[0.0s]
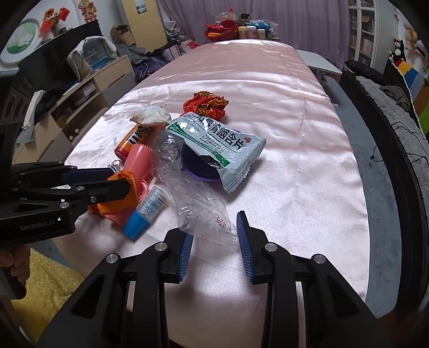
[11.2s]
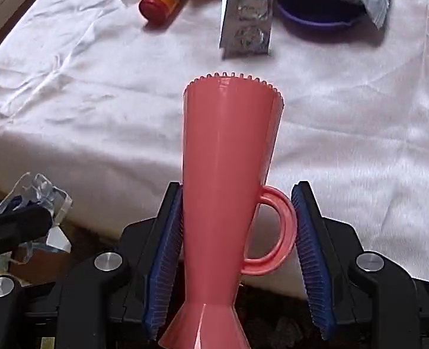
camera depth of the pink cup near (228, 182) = 11.1 centimetres
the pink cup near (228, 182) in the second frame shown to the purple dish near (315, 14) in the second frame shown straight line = 17.2 centimetres
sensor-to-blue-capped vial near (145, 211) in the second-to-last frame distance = 14.2 centimetres
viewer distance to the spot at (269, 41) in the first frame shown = 58.7 centimetres
